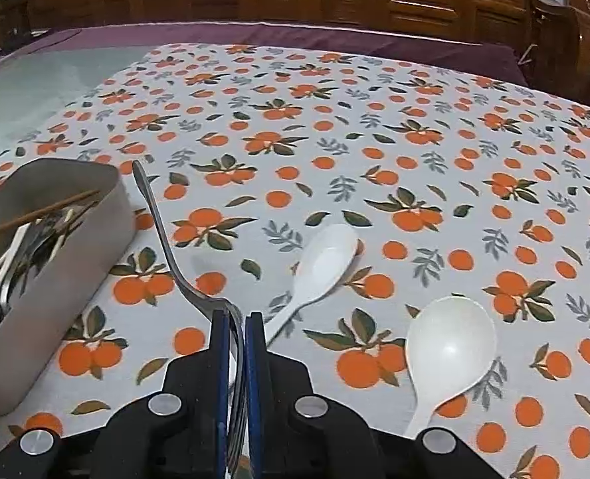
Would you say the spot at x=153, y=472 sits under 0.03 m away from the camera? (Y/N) N.
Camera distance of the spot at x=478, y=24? 1.000 m.
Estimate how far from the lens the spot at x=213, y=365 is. 0.095 m.
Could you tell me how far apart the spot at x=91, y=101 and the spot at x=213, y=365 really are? 0.562 m.
